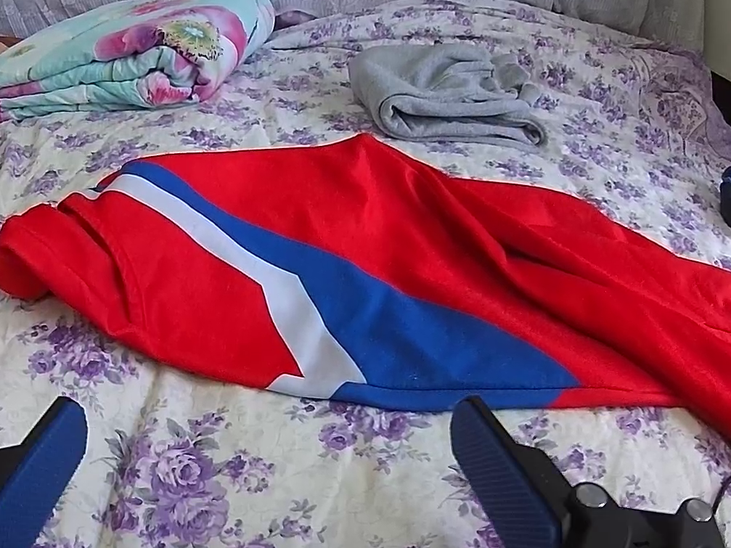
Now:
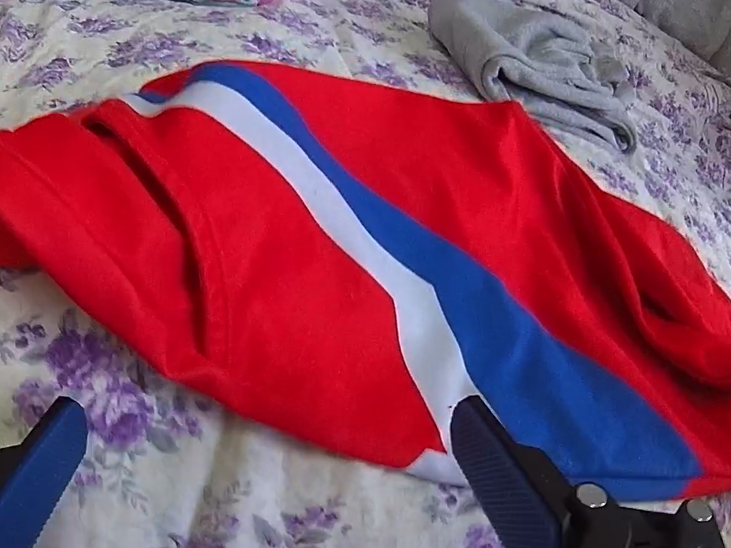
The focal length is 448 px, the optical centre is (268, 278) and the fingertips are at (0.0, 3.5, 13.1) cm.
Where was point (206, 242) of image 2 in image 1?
[124, 263]
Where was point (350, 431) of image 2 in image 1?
[230, 367]
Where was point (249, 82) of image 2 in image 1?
[151, 170]
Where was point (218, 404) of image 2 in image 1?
[149, 360]
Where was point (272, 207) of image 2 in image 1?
[168, 241]
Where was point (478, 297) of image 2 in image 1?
[334, 277]
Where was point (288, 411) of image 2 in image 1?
[186, 357]
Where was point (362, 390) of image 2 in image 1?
[239, 343]
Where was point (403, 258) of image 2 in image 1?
[272, 260]
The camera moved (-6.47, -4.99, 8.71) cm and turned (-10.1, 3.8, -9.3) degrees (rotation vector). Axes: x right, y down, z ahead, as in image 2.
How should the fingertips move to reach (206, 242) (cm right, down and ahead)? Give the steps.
In image 1: (124, 263)
Lens distortion: too large to triangulate
Depth ≈ 12.0 cm
Right of the camera = (x − centre x) × depth / focal length = (206 − 268) × 12.0 / 448 = -1.7 cm
Down from the camera = (y − centre y) × depth / focal length = (242 − 278) × 12.0 / 448 = -1.0 cm
Offset = (right, down, depth) − fingertips = (-1.7, -1.0, 12.0) − (0.0, 3.5, 13.1) = (-1.7, -4.5, -1.1) cm
If I closed now, would that point be between the fingertips? no
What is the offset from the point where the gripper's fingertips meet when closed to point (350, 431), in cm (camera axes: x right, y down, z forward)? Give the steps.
In image 1: (230, 367)
Lens distortion: small
Without the rotation = (230, 367) rotated by (10.1, -3.8, 9.3) degrees = (193, 278)
Disparity in x = 193 − 350 = -157 px
Pixels from centre = 193 − 268 = -75 px
Depth = (focal length × move right − pixels from centre × move ahead) / disparity = (448 × (-6.47) − (-75) × 8.71) / (-157) = (-2898.56 − (-653.25)) / (-157) = -2245.31 / (-157) = 14.3 cm
Right of the camera ≈ 2.8 cm
Down from the camera ≈ 5.2 cm
Offset = (right, down, depth) − fingertips = (2.8, 5.2, 14.3) − (0.0, 3.5, 13.1) = (2.8, 1.7, 1.2) cm
If I closed now, would that point be between the fingertips? no
